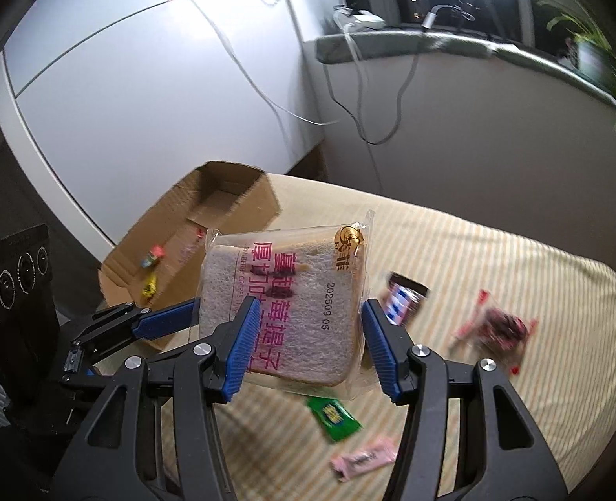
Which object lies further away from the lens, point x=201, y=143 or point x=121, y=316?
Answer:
point x=201, y=143
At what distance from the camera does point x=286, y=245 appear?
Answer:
around 12.9 cm
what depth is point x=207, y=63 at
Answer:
around 32.6 cm
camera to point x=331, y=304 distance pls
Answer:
around 11.1 cm
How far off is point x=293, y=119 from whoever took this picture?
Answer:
around 56.6 cm
